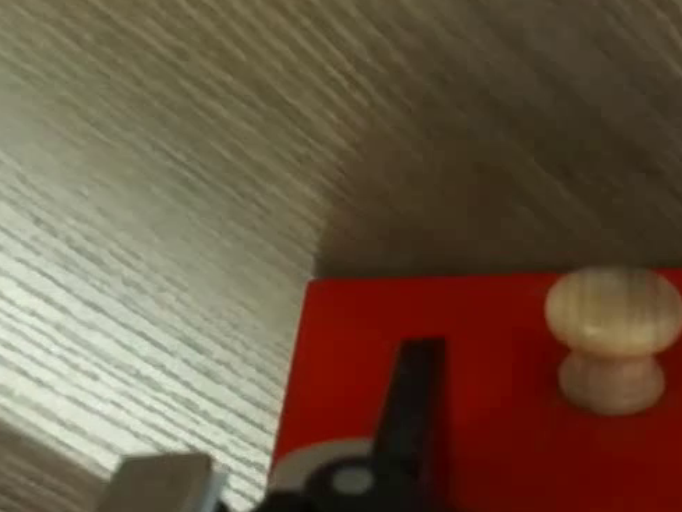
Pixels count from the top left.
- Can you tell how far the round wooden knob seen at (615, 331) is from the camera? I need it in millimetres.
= 175
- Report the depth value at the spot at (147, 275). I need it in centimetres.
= 23.5
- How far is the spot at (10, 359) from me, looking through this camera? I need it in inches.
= 9.8
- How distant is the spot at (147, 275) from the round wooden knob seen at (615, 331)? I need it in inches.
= 4.2
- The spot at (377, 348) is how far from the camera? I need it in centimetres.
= 20.1
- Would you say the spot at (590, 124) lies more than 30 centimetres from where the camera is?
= No
